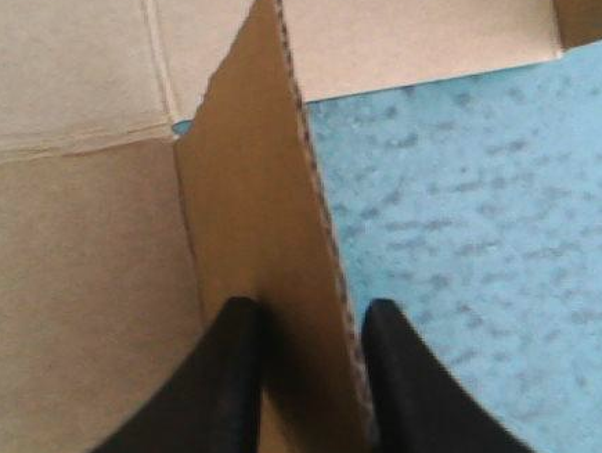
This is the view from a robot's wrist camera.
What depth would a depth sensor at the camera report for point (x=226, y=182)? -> 131 millimeters
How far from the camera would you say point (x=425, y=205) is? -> 183 millimeters
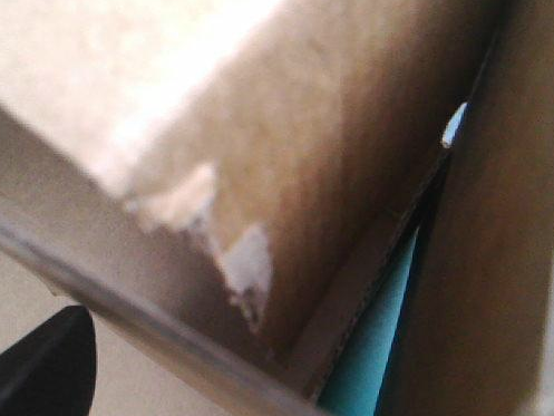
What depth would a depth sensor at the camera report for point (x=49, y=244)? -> 252 millimeters
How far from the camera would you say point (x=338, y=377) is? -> 218 millimeters
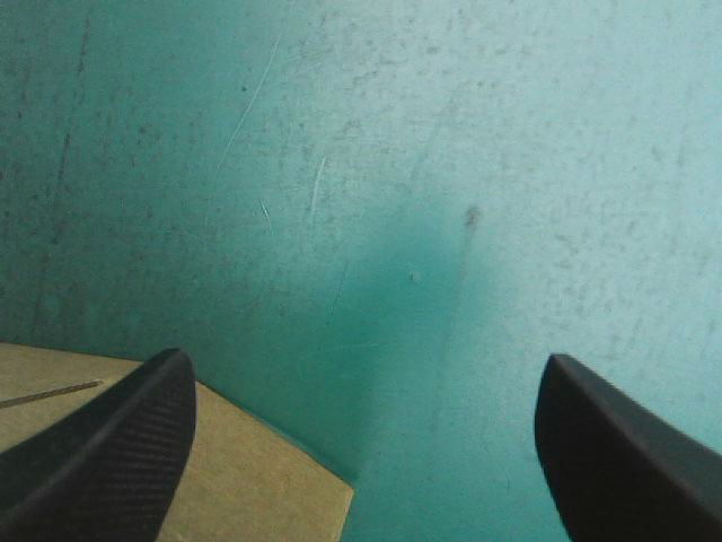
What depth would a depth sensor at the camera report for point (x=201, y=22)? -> 258 millimeters
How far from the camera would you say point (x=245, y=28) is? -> 256 millimeters
